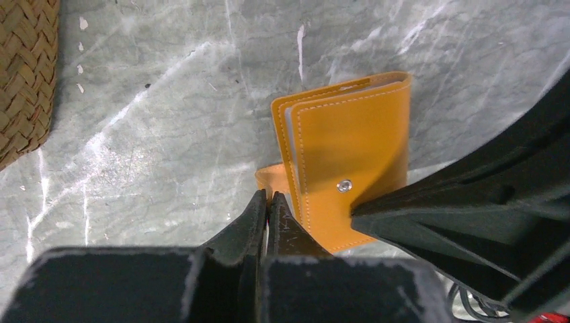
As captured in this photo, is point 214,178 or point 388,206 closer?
point 388,206

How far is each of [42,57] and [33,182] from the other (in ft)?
0.255

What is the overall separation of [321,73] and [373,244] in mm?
140

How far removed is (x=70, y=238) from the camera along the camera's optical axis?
176 mm

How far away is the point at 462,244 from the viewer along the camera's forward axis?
0.447ft

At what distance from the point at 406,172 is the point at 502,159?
5.8 centimetres

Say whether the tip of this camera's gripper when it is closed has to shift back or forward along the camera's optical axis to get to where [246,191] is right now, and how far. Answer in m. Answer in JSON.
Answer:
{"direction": "forward", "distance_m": 0.035}

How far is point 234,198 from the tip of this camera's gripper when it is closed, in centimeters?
4.4

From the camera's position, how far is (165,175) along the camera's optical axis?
16.9 centimetres

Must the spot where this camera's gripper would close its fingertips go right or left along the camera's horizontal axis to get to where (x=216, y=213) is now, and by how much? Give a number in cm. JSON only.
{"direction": "left", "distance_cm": 3.7}

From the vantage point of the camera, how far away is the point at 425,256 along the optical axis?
15.5cm

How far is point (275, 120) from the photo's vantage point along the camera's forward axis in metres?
0.162

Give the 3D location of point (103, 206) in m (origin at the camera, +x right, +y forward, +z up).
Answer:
(-0.107, 0.171, -0.026)

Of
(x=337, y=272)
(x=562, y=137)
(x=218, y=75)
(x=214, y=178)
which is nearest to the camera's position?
(x=337, y=272)

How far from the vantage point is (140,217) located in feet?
0.585

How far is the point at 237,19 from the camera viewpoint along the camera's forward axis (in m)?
0.142

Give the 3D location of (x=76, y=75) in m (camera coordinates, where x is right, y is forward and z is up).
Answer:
(-0.100, 0.138, 0.043)

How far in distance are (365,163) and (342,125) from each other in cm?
2.8

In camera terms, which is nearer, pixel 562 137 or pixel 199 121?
pixel 562 137

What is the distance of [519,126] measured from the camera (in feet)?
0.392

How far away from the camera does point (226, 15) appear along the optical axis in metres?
0.140

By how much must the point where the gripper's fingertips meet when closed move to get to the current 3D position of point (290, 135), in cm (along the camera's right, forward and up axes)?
(0.9, 0.0, 3.2)

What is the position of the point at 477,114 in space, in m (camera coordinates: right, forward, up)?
(0.129, 0.192, 0.032)

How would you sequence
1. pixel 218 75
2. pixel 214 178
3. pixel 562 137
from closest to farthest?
1. pixel 562 137
2. pixel 218 75
3. pixel 214 178

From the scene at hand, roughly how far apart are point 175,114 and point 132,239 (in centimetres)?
8.9

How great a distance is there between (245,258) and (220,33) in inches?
4.59

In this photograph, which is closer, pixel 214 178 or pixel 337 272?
pixel 337 272
